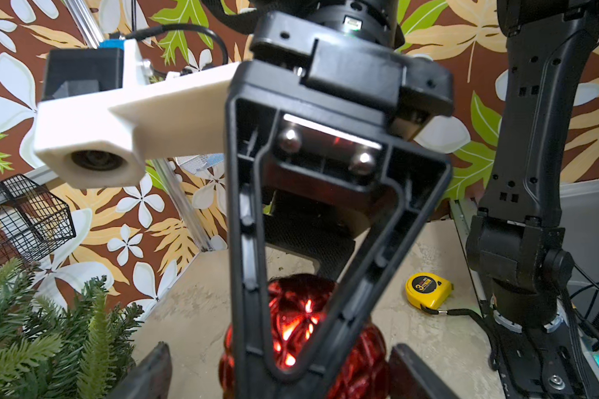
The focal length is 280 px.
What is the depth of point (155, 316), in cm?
69.9
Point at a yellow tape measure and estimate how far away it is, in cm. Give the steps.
Location: (428, 289)
Opposite edges: (418, 307), (434, 274)
Apparent span = sqrt((434 - 418)^2 + (307 - 274)^2) = 37 px
True span ≈ 5.8 cm
Depth = focal length * true span / apparent span = 280 * 5.8 / 37 = 43.9 cm
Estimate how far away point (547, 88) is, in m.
0.269
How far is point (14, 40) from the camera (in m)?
0.591
